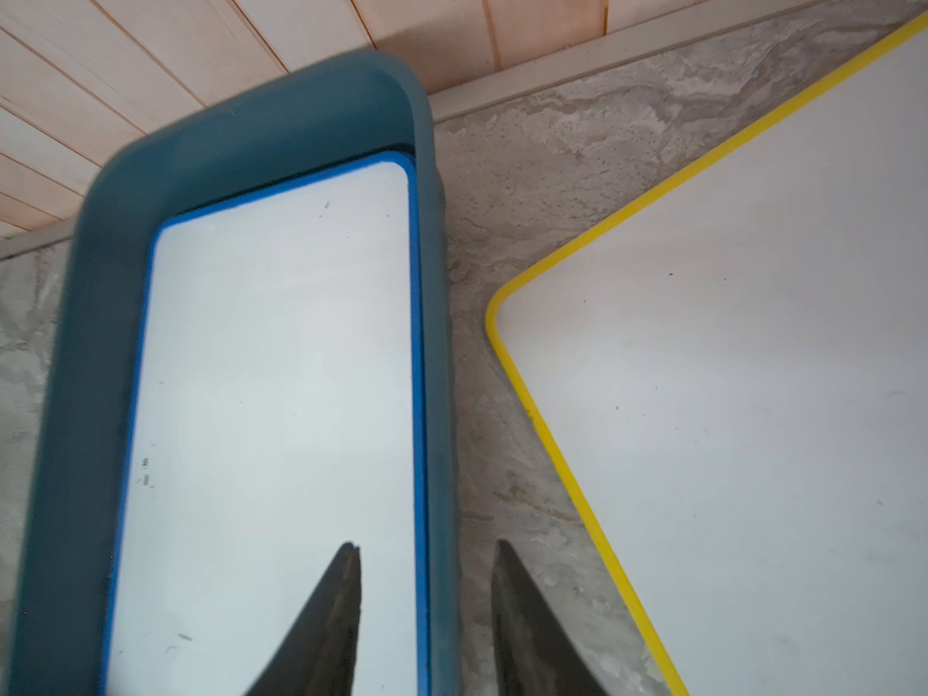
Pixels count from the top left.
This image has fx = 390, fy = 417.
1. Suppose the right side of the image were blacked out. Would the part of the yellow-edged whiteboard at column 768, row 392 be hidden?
yes
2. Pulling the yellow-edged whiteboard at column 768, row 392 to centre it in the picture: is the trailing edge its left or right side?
right
